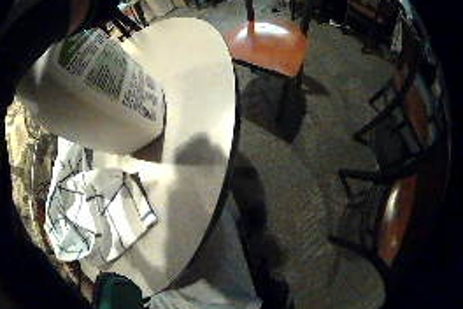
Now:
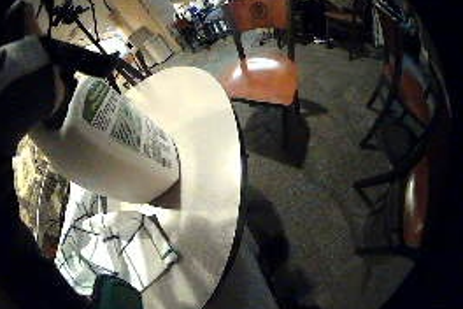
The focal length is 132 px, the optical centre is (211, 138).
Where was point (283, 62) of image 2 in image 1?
[293, 32]
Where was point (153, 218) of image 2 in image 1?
[135, 177]
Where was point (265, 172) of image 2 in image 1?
[255, 141]
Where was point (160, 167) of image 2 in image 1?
[142, 118]
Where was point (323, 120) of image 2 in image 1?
[323, 102]
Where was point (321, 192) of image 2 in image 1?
[306, 171]
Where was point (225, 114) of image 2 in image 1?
[223, 70]
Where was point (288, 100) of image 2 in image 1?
[291, 72]
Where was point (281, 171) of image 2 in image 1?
[271, 142]
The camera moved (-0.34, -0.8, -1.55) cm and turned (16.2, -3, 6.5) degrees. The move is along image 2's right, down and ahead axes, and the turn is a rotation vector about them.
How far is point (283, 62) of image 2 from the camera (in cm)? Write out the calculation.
Same point in image 1: (293, 32)
Lens distortion: too large to triangulate
Depth ≈ 63.1 cm
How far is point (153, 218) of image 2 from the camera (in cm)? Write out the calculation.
Same point in image 1: (135, 177)
Lens distortion: too large to triangulate
Depth ≈ 14.1 cm
